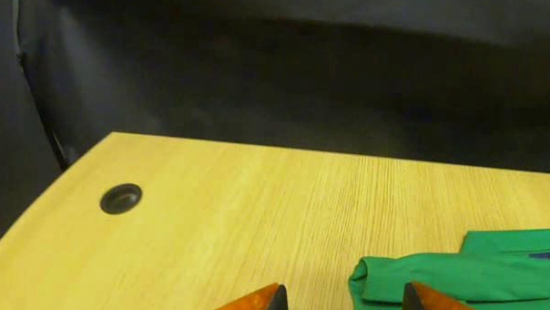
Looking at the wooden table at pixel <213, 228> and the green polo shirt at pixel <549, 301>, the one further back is the wooden table.
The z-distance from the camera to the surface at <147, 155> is 432 millimetres.
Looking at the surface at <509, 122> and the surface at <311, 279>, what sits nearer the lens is the surface at <311, 279>.
